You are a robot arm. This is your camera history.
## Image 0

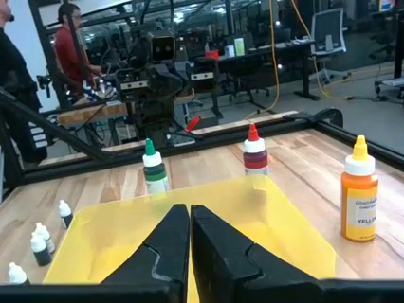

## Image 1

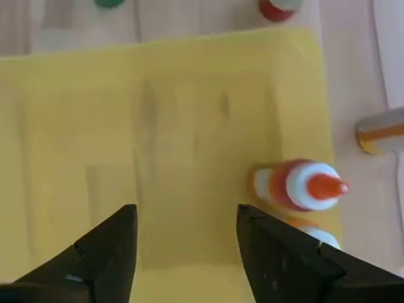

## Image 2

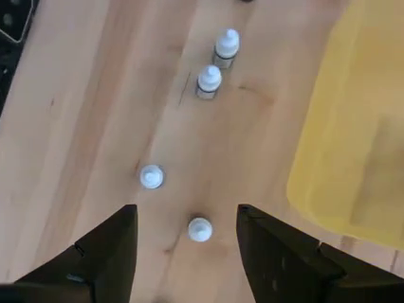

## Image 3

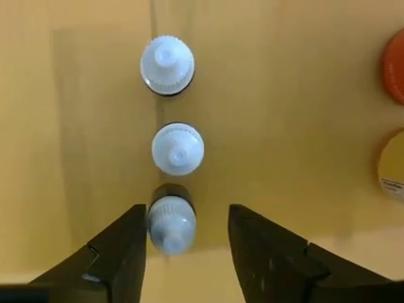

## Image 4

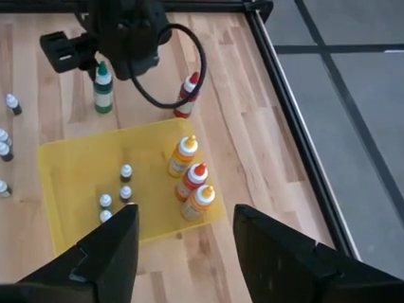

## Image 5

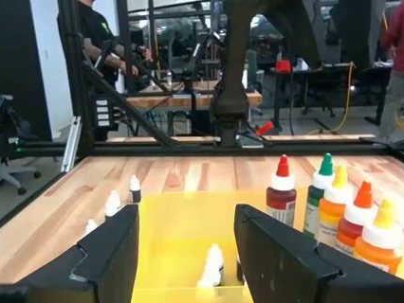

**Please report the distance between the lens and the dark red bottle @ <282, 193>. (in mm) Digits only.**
365

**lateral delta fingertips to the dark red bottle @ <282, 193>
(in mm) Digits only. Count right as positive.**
130

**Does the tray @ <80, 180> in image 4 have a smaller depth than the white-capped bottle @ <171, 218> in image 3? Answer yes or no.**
No

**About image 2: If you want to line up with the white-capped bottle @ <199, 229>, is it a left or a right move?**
right

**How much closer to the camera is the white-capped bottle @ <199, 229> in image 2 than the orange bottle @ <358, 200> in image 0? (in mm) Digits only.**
102

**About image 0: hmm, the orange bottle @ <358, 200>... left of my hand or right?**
right

